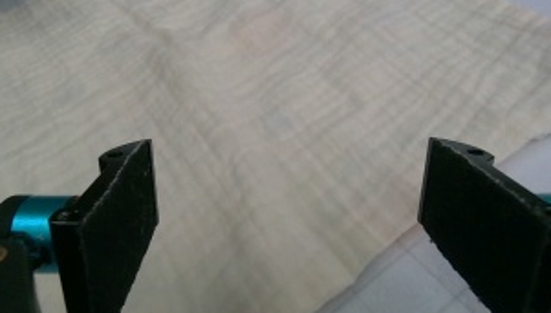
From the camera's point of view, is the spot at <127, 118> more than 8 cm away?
Yes.

